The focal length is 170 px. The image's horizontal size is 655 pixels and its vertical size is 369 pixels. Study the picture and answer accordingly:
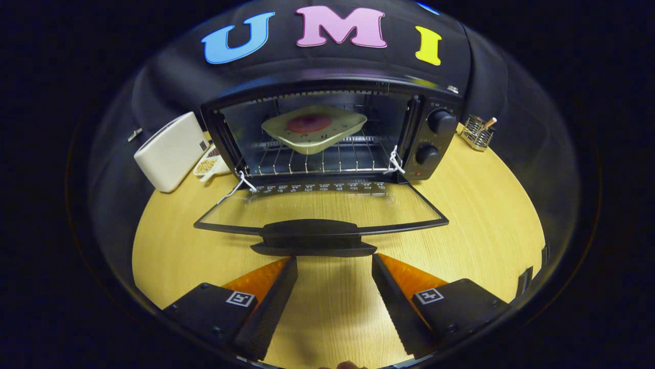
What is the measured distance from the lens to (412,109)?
0.529ft

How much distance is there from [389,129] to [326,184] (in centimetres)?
14.9

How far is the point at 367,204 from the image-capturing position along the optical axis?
0.871 feet

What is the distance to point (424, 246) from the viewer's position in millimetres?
209

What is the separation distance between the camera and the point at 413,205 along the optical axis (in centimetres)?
25.9

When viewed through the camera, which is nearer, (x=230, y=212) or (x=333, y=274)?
(x=333, y=274)

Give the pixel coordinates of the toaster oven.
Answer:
(327, 127)

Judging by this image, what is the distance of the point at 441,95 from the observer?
134 millimetres

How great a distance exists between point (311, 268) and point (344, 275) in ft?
0.146

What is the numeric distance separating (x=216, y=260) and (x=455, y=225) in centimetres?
39.9

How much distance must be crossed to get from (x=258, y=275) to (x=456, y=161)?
46.6 centimetres

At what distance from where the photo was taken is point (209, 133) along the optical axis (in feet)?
0.540

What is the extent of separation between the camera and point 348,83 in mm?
132

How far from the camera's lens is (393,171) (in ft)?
0.856

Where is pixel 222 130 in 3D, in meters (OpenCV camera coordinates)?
(-0.144, -0.090, 0.171)

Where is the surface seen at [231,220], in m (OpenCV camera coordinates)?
(-0.173, 0.056, 0.246)

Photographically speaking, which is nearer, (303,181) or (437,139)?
(437,139)

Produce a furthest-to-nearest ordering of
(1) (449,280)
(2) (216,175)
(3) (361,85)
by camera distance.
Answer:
(2) (216,175) → (1) (449,280) → (3) (361,85)
